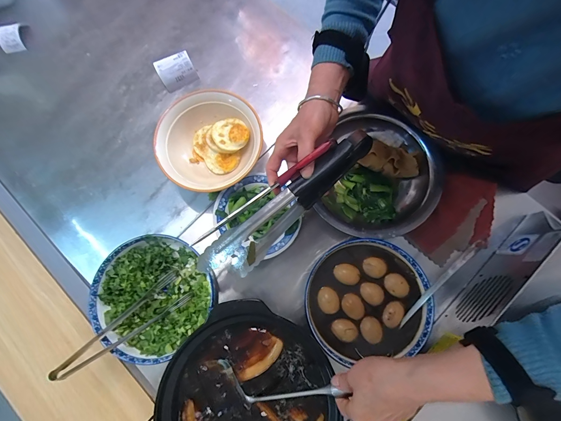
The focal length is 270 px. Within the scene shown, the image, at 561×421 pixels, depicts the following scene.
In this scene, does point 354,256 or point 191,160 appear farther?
point 191,160

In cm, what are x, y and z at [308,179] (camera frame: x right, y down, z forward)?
(3.8, -4.3, 37.2)

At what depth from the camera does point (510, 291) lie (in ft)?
1.405

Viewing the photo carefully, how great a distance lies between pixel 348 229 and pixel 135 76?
0.608m

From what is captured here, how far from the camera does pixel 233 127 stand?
55.5 cm

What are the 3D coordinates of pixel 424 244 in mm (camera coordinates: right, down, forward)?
(290, 68, 553)

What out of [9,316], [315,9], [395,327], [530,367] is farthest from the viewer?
[315,9]

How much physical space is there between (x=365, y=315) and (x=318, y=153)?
1.034 ft

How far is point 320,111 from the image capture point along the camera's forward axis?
37.0 centimetres

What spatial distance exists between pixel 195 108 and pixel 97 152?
10.10 inches

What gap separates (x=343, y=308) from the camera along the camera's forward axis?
500mm

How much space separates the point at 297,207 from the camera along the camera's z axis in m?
0.419

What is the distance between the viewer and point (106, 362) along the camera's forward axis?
0.523 meters

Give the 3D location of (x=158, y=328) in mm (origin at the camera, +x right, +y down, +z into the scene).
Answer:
(-225, 218, 506)

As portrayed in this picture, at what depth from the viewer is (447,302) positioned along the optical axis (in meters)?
0.542

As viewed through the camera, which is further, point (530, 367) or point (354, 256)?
point (354, 256)

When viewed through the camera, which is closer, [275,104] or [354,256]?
[354,256]

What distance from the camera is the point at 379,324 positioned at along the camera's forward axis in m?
0.487

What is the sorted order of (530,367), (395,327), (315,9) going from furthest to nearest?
(315,9) → (395,327) → (530,367)

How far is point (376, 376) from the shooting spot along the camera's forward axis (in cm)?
29.9

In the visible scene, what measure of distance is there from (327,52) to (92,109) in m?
0.556

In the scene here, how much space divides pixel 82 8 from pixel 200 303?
0.811 metres

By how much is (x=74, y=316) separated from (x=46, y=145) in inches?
14.89
